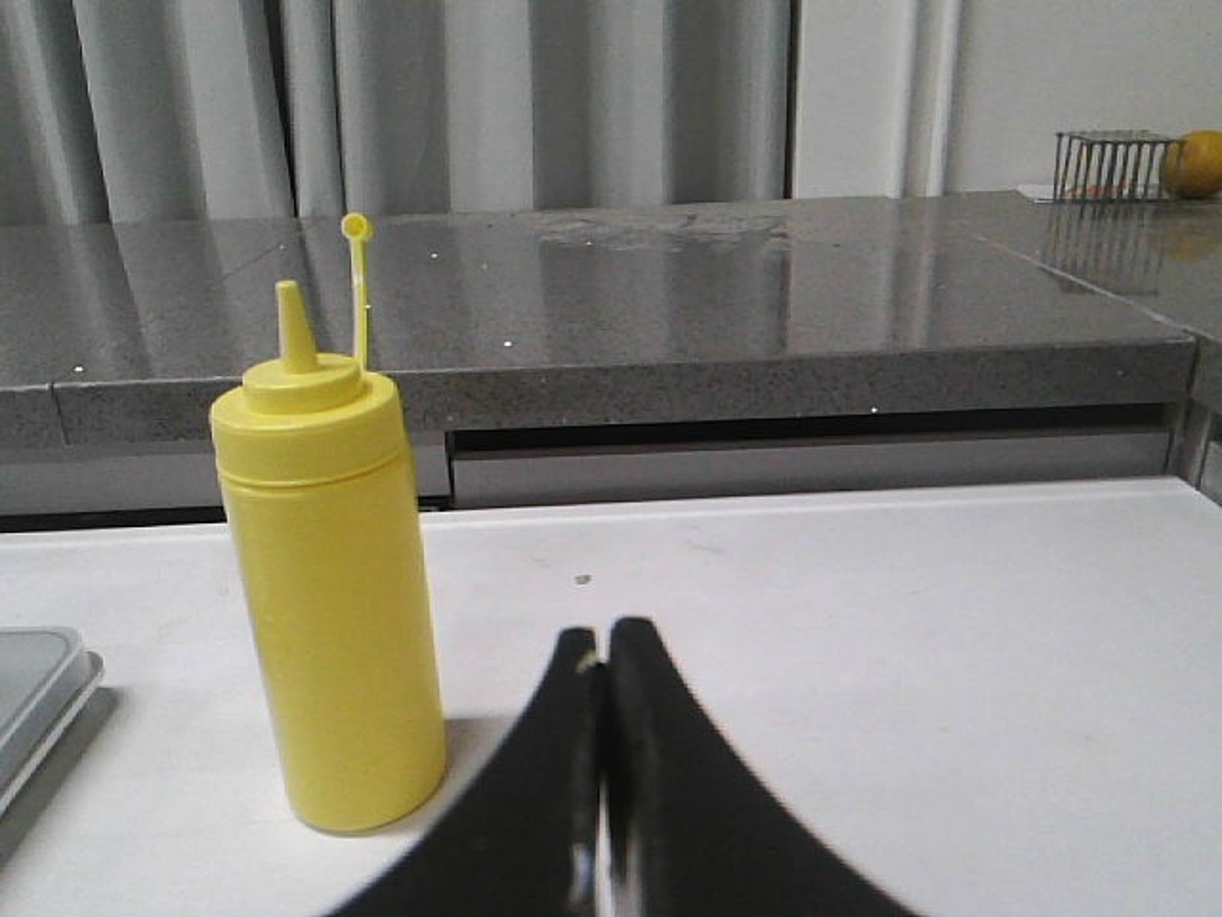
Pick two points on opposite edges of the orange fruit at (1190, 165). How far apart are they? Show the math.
Real size ≈ 6.8 cm
Opposite edges: (1190, 132), (1190, 197)
Size in pixels = 197 - 132 = 65 px
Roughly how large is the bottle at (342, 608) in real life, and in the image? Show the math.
Real size ≈ 20.0 cm
Opposite edges: (278, 286), (385, 821)
Size in pixels = sqrt((385 - 278)^2 + (821 - 286)^2) = 546 px
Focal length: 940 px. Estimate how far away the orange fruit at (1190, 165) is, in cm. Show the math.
Depth = focal length * real size / size in pixels = 940 * 6.8 / 65 = 98.3 cm
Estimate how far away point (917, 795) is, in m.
0.36
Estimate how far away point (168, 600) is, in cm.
51.6
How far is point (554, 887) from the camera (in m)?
0.06
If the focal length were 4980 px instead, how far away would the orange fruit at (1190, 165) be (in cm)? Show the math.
Depth = focal length * real size / size in pixels = 4980 * 6.8 / 65 = 521.0 cm
